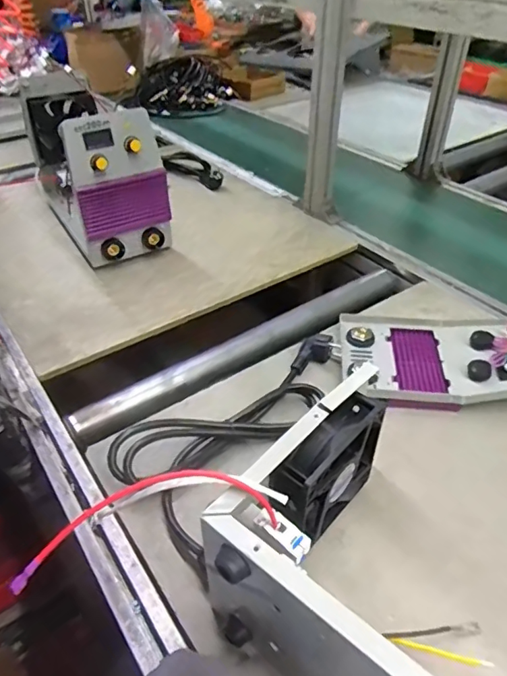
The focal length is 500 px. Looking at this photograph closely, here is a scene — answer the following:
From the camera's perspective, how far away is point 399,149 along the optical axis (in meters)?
1.474

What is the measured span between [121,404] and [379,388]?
337 millimetres

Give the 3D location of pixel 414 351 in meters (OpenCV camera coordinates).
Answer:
(0.221, 0.019, 0.685)

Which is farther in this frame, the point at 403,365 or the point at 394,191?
the point at 394,191

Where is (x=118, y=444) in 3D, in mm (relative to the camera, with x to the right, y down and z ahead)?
(-142, 112, 519)

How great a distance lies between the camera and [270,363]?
68.9 centimetres

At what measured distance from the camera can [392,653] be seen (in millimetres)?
281

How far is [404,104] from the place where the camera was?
1768 mm

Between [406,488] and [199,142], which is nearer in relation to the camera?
[406,488]

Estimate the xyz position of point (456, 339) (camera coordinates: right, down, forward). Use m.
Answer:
(0.281, 0.002, 0.691)

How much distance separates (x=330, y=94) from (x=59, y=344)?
0.629 metres

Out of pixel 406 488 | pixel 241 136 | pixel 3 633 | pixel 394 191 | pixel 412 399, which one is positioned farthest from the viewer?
pixel 241 136

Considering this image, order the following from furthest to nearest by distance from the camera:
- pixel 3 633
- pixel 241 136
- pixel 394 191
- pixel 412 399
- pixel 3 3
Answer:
pixel 3 3
pixel 241 136
pixel 394 191
pixel 3 633
pixel 412 399

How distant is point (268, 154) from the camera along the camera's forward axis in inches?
55.94

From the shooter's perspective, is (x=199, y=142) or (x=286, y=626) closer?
(x=286, y=626)

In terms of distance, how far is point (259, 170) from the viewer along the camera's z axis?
4.518 ft

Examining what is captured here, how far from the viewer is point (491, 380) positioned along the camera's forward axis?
2.029 ft

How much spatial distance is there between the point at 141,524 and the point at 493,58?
2089 millimetres

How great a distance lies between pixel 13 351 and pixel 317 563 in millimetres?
502

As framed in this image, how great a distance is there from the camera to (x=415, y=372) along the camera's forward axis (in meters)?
0.653

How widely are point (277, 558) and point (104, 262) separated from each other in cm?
66.2

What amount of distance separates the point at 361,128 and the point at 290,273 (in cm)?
87.4

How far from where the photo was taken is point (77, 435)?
634 millimetres
